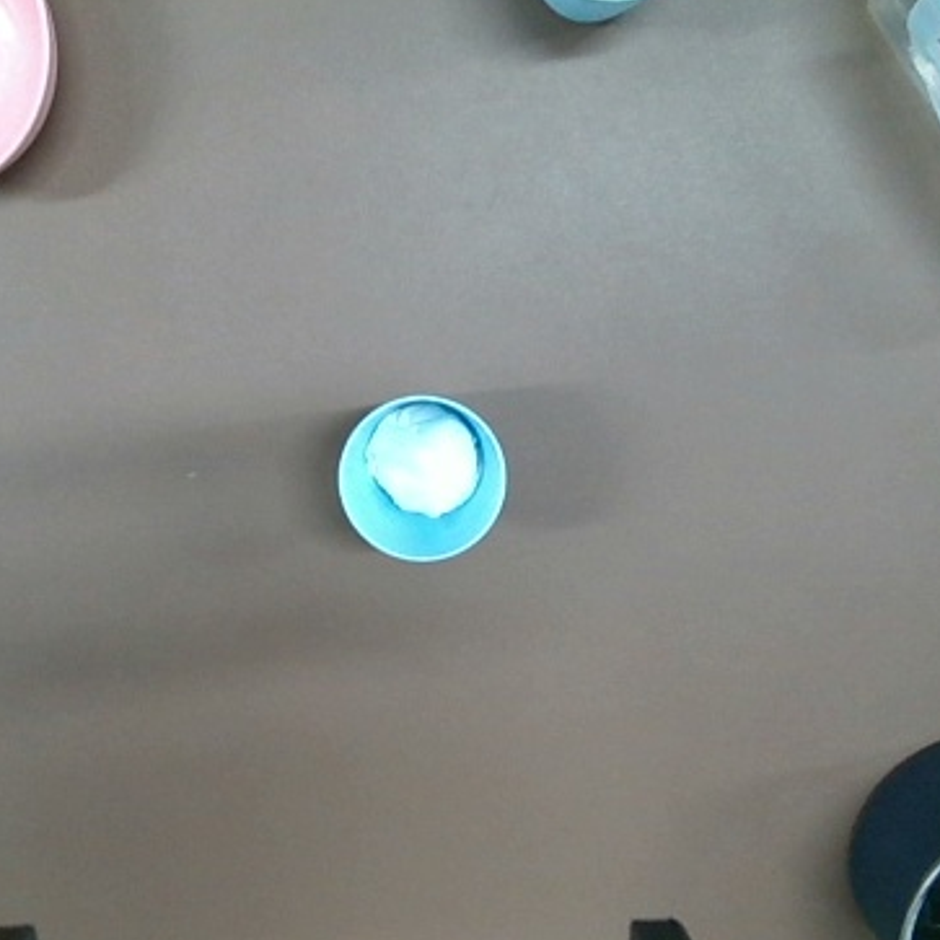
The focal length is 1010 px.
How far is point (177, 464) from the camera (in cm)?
54.1
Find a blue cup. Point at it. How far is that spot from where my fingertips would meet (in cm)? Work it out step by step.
Where the fingertips would meet: pixel (339, 936), depth ≈ 16.4 cm
Blue cup: pixel (418, 539), depth ≈ 51.9 cm
Forward = object depth − fingertip depth = 51.9 − 16.4 = 35.5 cm
Right of the fingertips ≈ 1.7 cm
Down from the fingertips ≈ -7.6 cm
Distance = √(forward² + right² + down²) = √(35.5² + 1.7² + (-7.6)²) = 36.3 cm
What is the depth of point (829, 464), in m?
0.524
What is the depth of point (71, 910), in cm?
61.7
